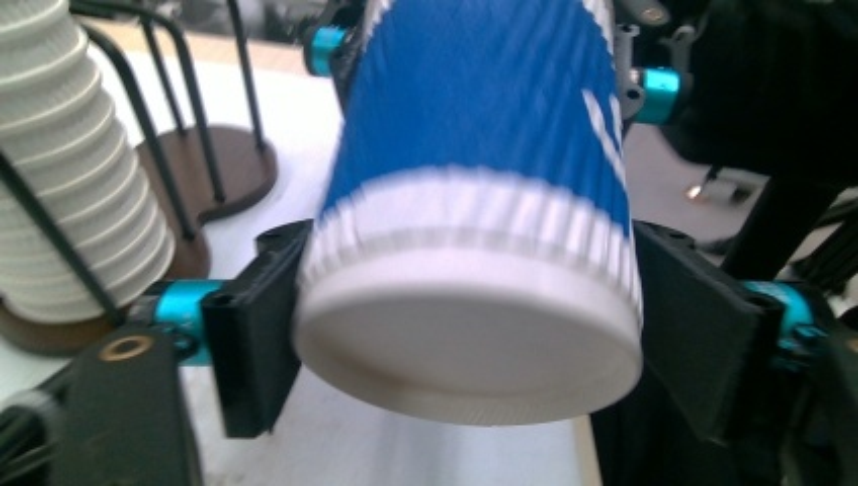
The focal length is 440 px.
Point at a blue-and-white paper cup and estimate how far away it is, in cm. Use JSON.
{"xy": [468, 308], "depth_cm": 7.3}
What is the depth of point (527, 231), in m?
0.073
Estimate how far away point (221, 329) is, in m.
0.068
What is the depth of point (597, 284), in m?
0.077
